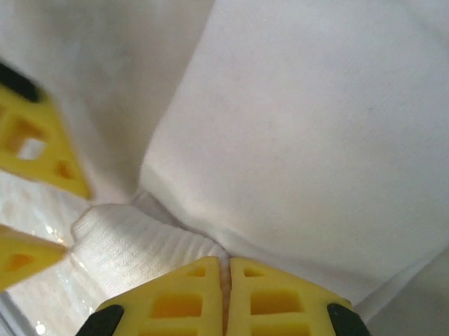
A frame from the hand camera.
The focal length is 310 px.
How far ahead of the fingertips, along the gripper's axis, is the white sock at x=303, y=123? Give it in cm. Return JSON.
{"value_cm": 1.3}
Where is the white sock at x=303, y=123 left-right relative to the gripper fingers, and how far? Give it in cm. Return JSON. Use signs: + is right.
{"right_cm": 2.4}
